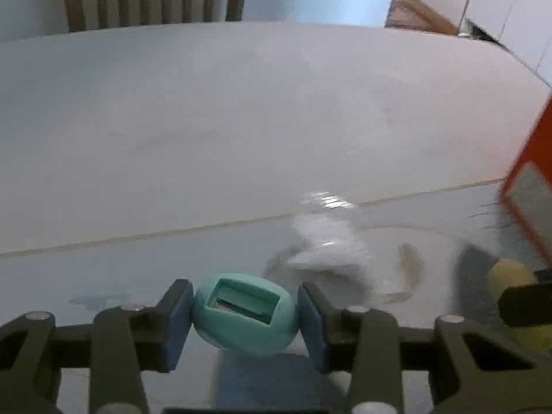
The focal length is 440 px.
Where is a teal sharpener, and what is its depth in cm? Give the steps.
Pixel: (239, 313)
Edge pixels: (238, 352), (254, 277)
Apparent size = sqrt((254 - 238)^2 + (352 - 277)^2) = 77 px
Actual size: about 2.6 cm
Distance from the camera = focal length * actual size / apparent size = 440 * 2.6 / 77 = 14.9 cm
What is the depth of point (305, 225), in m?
0.260
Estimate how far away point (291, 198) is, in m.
0.304
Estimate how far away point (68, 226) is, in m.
0.267
